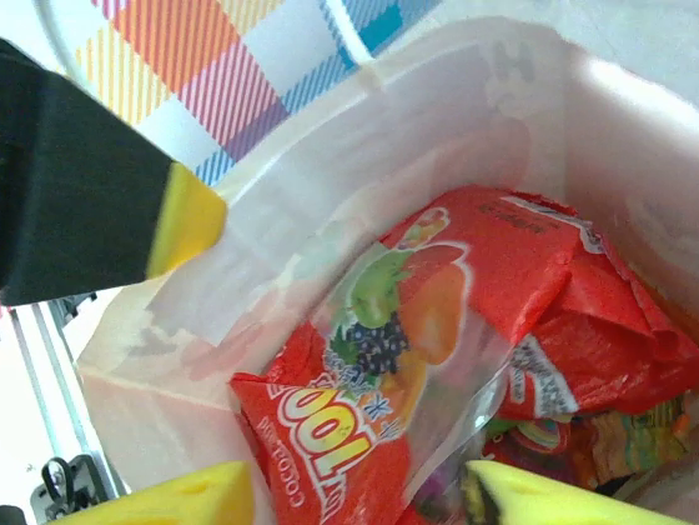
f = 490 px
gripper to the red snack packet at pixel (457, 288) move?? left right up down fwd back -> Right: 0.032m, up: 0.008m, forward: 0.072m.
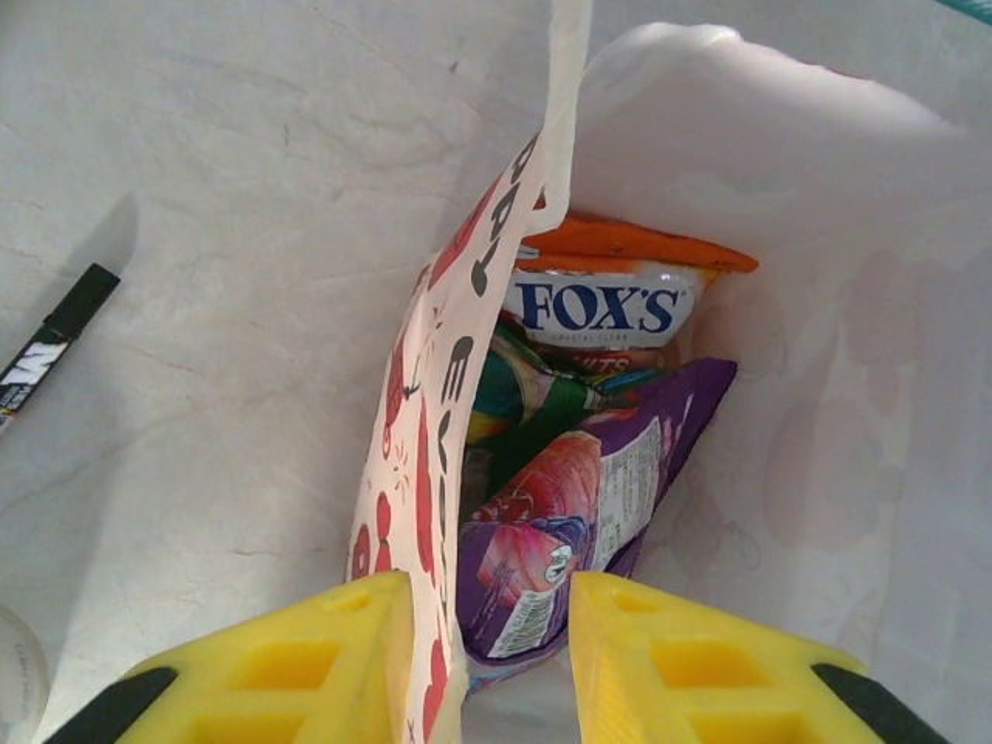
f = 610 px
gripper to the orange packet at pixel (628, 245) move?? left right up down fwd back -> Right: 0.056m, up: 0.012m, forward: 0.175m.
